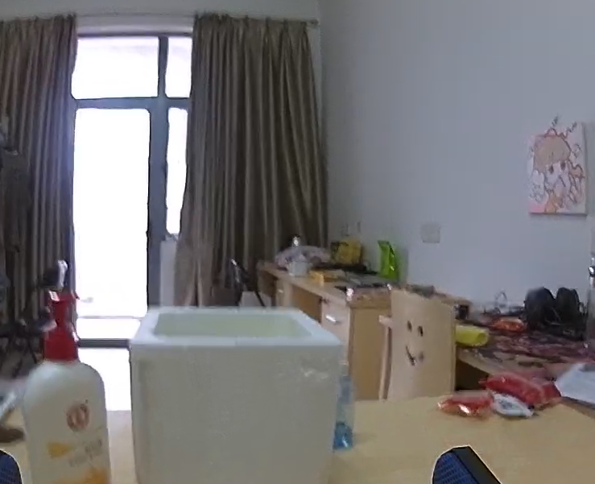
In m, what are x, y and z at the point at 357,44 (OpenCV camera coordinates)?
(0.457, -1.401, 3.317)

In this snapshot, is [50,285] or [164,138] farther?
[164,138]

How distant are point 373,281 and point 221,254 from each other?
5.016 ft

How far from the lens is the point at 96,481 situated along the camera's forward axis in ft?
1.18

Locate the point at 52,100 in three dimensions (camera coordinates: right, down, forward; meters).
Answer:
(-1.889, -1.186, 3.493)

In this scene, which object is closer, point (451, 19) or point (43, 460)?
point (43, 460)

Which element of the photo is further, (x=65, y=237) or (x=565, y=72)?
(x=65, y=237)

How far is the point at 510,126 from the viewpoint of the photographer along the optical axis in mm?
1784

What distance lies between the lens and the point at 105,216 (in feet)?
12.39

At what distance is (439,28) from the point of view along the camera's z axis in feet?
7.43

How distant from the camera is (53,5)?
3478 millimetres

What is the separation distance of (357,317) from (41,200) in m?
2.75

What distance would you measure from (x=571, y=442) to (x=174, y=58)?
13.270ft

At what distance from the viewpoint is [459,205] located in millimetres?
2169

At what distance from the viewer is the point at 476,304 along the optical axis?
1.99 meters

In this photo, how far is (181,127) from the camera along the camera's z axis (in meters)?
3.92

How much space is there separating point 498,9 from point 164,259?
3061mm

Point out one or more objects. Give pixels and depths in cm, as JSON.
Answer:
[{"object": "white foam box", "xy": [233, 414], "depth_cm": 38.2}, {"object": "white lotion pump bottle", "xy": [67, 437], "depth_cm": 33.7}]
